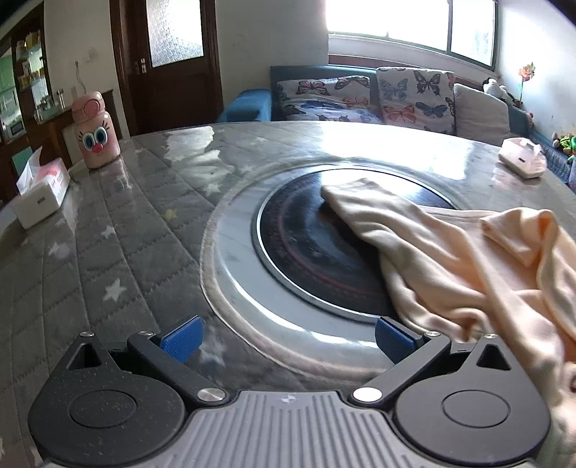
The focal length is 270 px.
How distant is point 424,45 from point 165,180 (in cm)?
293.2

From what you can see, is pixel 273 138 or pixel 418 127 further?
pixel 418 127

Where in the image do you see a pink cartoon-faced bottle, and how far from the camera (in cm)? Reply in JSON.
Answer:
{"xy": [95, 135], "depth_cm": 36.0}

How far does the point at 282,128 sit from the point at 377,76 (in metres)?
1.465

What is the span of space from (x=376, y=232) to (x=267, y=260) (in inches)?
3.71

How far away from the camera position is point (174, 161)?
0.372 meters

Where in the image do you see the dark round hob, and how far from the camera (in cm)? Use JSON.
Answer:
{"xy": [306, 248], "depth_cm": 22.7}

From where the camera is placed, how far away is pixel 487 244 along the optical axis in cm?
21.6

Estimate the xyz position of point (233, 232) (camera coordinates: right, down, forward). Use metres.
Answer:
(-0.052, -0.020, 0.243)

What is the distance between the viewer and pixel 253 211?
0.877ft

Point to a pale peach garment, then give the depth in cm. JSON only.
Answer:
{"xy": [464, 266], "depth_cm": 18.1}

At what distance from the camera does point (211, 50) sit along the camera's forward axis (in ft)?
4.774

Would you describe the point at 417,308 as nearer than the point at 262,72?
Yes

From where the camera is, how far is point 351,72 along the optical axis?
4.776 ft

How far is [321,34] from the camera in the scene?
1.393m

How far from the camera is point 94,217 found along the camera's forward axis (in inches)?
10.72

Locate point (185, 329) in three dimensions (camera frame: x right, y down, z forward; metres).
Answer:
(-0.050, 0.036, 0.118)

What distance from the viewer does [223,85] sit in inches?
63.29

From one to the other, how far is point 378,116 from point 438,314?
5.684ft

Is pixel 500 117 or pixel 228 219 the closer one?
pixel 228 219

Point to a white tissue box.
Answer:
[41, 194]
